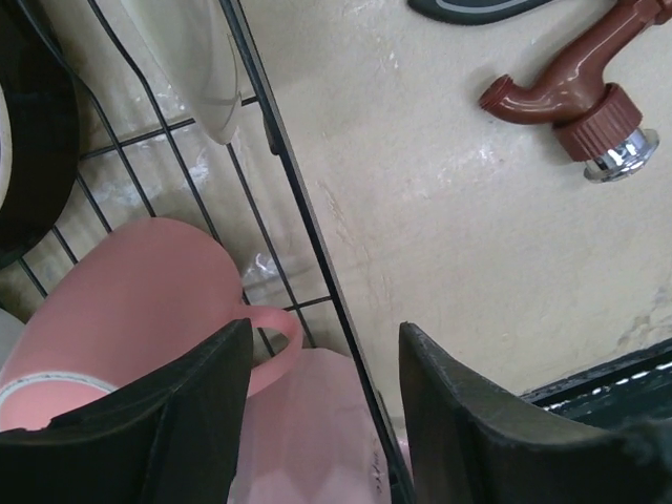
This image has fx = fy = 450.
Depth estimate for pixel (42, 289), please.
It's about 27 cm away.
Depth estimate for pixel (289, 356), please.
It's about 22 cm away.
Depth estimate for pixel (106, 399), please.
It's about 9 cm away.
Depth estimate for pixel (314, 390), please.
It's about 25 cm away.
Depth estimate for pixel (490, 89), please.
It's about 23 cm away.
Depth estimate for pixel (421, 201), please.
It's about 27 cm away.
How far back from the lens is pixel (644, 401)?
Close to 35 cm.
